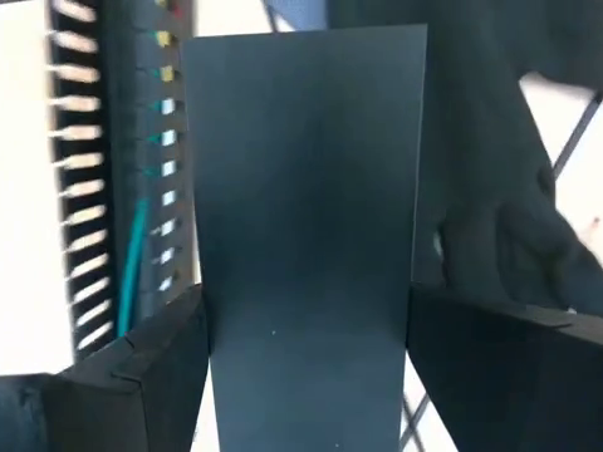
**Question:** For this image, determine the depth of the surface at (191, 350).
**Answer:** About 8.1 centimetres.

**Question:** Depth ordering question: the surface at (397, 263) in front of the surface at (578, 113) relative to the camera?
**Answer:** Yes.

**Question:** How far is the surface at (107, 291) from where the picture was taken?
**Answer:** Around 22.7 centimetres.

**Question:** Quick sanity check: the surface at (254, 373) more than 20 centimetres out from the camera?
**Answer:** No.

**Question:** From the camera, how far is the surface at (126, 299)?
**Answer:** It's roughly 23.3 centimetres from the lens.

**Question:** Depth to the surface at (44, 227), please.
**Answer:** It's about 24.0 centimetres away.

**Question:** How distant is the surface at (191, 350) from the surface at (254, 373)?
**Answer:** Roughly 2.5 centimetres in a straight line.

